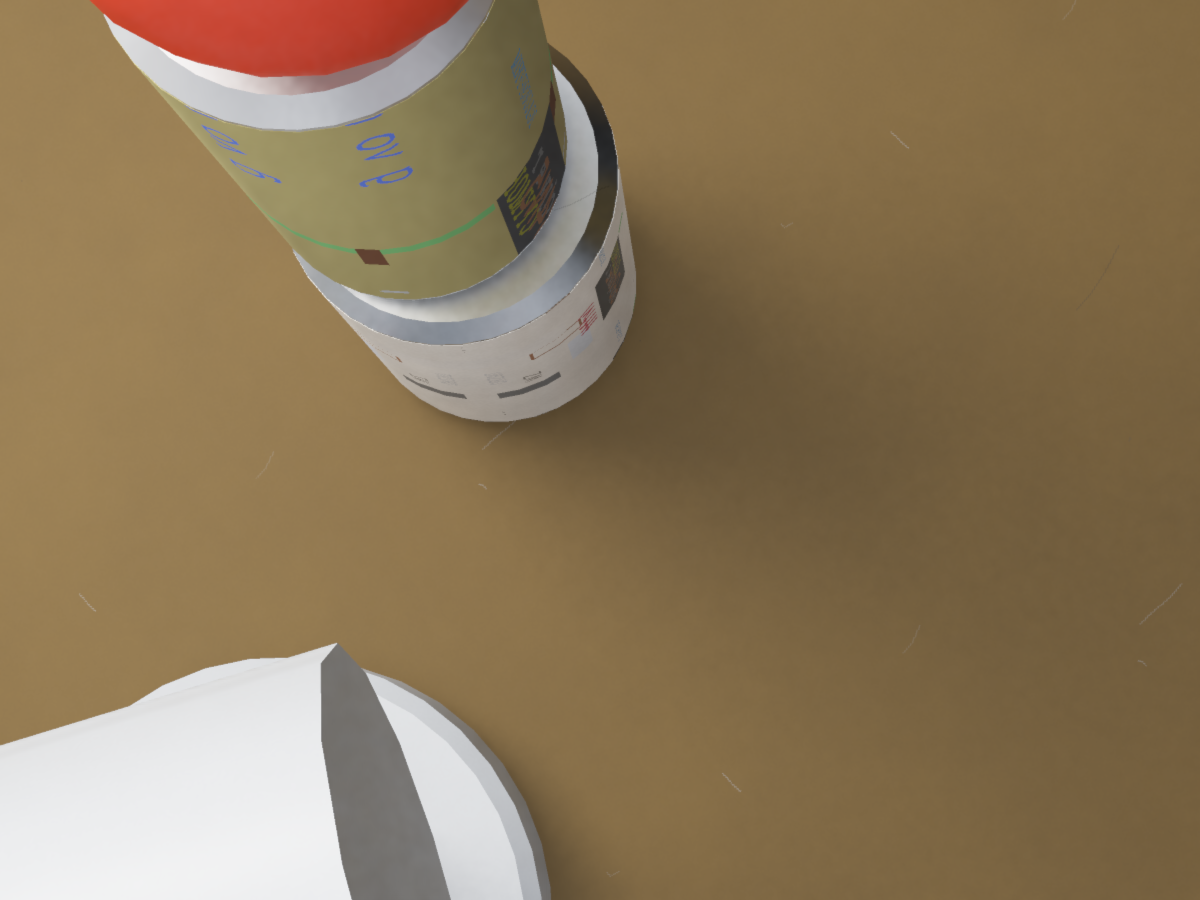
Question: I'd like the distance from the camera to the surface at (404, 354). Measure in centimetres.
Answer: Maybe 42 cm.

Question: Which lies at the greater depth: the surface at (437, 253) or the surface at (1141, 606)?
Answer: The surface at (1141, 606) is the more distant one.

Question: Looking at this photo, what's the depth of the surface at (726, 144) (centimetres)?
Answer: I'd estimate 52 cm.

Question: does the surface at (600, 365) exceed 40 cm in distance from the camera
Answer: Yes

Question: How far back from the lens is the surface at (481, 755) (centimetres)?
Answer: Depth: 47 cm.

